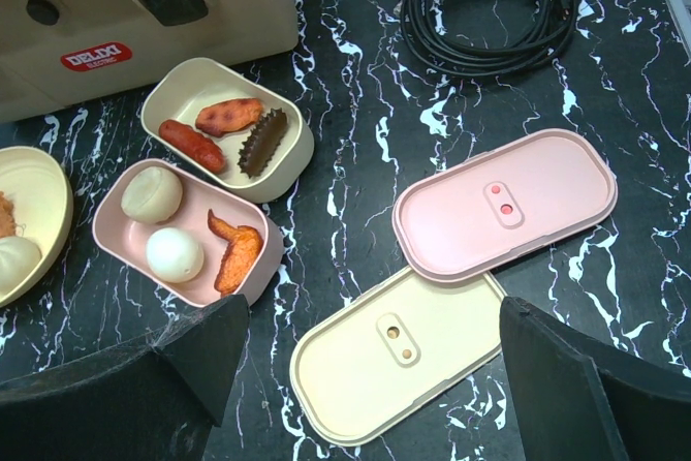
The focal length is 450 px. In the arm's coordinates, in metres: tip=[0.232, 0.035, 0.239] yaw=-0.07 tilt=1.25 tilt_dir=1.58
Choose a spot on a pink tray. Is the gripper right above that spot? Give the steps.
Pink tray: pixel (123, 235)
Where the gripper would land: (446, 372)
Gap right in the image ≈ -0.320 m
Gap up in the image ≈ 0.145 m
Image right, in the arm's axes = (cos(yaw), sin(yaw)) = (cos(-0.07), sin(-0.07)) = (0.998, -0.070)
Image up, in the arm's axes = (-sin(yaw), cos(yaw)) = (0.070, 0.998)
Move = gap right · image right + gap up · image up = -0.320 · (0.998, -0.070) + 0.145 · (0.070, 0.998) = (-0.309, 0.167) m
Goal = tip + move = (0.232, 0.035) + (-0.309, 0.167) = (-0.077, 0.202) m
Distance to move = √((-0.309)² + 0.167²) = 0.351 m
Lined up (within 0.02 m)? 0.351 ≥ 0.02, so no
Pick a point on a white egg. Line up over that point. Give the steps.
White egg: pixel (175, 252)
Where the gripper would land: (446, 372)
Gap right in the image ≈ -0.228 m
Gap up in the image ≈ 0.105 m
Image right, in the arm's axes = (cos(yaw), sin(yaw)) = (cos(-0.07), sin(-0.07)) = (0.998, -0.070)
Image up, in the arm's axes = (-sin(yaw), cos(yaw)) = (0.070, 0.998)
Move = gap right · image right + gap up · image up = -0.228 · (0.998, -0.070) + 0.105 · (0.070, 0.998) = (-0.220, 0.121) m
Goal = tip + move = (0.232, 0.035) + (-0.220, 0.121) = (0.012, 0.156) m
Distance to move = √((-0.220)² + 0.121²) = 0.251 m
Already lined up (within 0.02 m)? 0.251 ≥ 0.02, so no
